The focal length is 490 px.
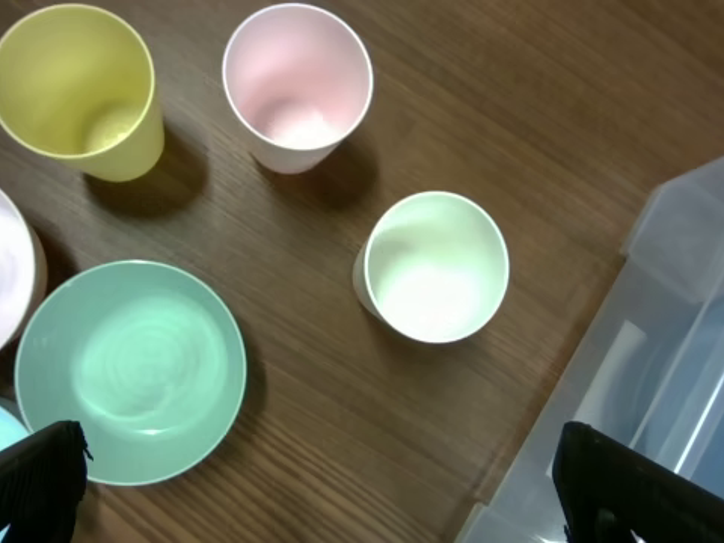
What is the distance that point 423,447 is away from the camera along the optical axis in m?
0.328

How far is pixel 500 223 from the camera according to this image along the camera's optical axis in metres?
0.354

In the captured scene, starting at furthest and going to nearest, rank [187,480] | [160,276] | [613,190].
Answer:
[613,190]
[187,480]
[160,276]

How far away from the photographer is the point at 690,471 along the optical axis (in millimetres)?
210

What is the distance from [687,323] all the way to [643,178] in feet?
0.535

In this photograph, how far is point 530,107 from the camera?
0.367 meters

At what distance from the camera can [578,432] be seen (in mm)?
92

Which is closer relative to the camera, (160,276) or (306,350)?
(160,276)

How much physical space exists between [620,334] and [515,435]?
0.096 m

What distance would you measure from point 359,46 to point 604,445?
0.226 metres

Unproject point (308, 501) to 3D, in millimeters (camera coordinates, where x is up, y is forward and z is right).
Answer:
(-147, 309, -34)

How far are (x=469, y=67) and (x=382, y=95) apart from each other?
7.0 cm

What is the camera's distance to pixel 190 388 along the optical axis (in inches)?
11.80

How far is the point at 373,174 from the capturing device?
33.8 cm

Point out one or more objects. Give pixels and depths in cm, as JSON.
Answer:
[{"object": "yellow cup", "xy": [74, 94], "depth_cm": 27.7}]

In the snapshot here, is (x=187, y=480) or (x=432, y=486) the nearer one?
(x=187, y=480)

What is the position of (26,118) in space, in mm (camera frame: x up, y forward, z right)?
(81, 243, -177)

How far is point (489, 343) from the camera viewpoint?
0.344 meters
